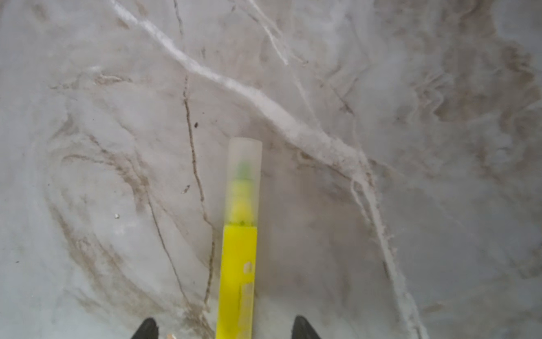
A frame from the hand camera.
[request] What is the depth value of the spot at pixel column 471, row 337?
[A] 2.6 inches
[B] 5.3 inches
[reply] [B] 5.3 inches
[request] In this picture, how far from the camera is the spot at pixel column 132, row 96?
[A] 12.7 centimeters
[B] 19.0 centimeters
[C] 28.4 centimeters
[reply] [A] 12.7 centimeters
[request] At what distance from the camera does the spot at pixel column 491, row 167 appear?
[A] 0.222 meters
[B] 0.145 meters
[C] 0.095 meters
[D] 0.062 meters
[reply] [B] 0.145 meters
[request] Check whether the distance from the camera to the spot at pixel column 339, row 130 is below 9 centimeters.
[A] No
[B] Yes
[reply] [A] No
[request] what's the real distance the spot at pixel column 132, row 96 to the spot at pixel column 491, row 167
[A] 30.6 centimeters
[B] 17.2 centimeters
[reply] [B] 17.2 centimeters
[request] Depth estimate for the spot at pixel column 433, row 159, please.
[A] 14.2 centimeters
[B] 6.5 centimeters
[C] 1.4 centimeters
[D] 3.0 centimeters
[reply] [A] 14.2 centimeters
